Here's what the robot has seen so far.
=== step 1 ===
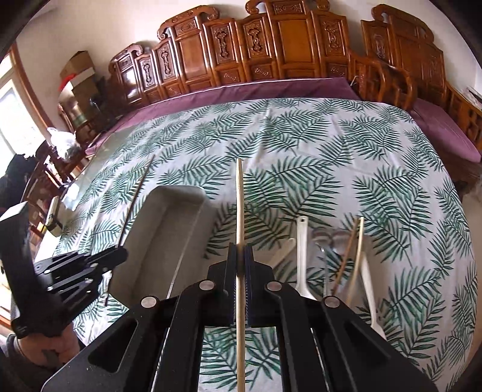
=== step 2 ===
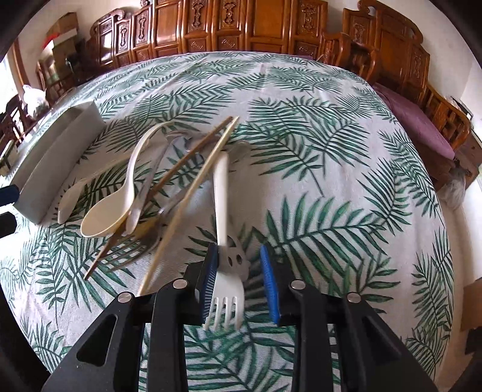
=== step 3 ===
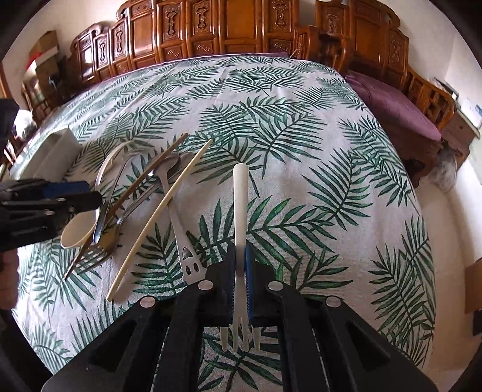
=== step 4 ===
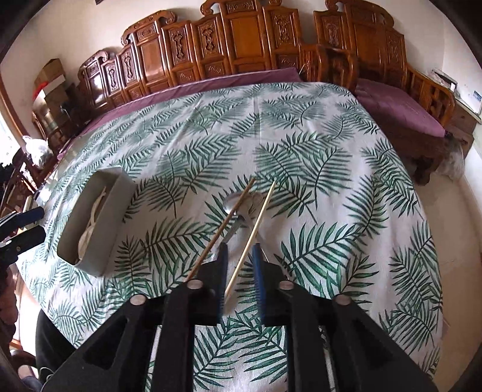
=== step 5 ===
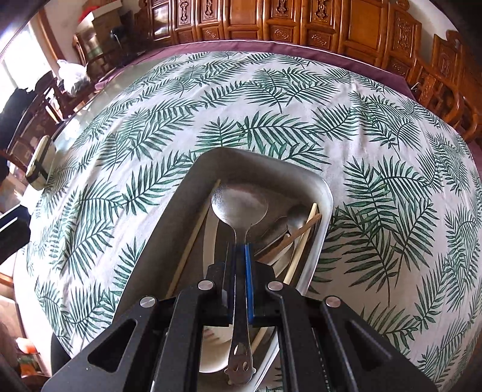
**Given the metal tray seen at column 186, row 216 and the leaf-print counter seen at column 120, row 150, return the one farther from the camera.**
The leaf-print counter.

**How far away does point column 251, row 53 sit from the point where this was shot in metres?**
About 0.392 meters.

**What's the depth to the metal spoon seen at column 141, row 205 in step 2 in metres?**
About 0.131 meters.

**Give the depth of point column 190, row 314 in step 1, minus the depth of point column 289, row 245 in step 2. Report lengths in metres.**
-0.072 meters.

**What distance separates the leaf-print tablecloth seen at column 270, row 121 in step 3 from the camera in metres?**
About 0.236 meters.

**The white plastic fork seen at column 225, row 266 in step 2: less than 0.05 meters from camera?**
No.

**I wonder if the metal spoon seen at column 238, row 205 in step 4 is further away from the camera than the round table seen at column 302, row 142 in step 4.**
No.

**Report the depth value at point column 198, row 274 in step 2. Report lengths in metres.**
About 0.086 meters.

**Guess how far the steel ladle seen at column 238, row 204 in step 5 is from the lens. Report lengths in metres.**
About 0.139 meters.

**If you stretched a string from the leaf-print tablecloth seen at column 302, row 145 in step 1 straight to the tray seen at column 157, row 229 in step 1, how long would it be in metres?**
About 0.339 meters.

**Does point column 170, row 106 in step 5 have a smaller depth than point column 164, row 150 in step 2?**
No.

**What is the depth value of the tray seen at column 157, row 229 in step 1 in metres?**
About 0.321 meters.

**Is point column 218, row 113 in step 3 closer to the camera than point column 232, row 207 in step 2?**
No.

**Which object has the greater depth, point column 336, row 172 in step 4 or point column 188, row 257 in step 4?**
Point column 336, row 172 in step 4.

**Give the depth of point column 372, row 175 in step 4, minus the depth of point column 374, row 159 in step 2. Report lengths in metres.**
0.072 meters.

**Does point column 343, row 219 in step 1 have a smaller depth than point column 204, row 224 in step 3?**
No.

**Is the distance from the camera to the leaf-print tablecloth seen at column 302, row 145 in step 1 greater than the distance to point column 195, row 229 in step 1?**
Yes.

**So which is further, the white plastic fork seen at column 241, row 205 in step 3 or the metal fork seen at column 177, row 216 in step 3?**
The metal fork.

